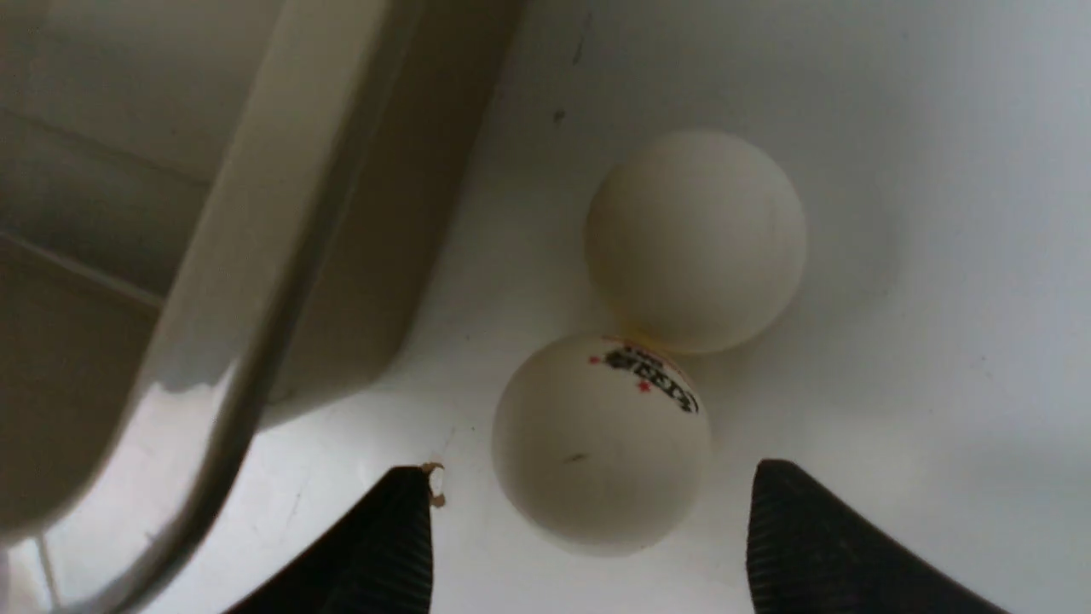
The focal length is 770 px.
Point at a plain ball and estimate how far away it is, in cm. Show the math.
Pixel: (695, 233)
Edges: (609, 306), (788, 178)
Size in pixels = √((788 − 609)² + (306 − 178)²) = 220 px
Physical size ≈ 3.8 cm
Distance = focal length × physical size / size in pixels = 770 × 3.8 / 220 = 13.3 cm
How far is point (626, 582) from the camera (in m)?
0.16
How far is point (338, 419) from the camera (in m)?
0.18
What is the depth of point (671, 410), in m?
0.13
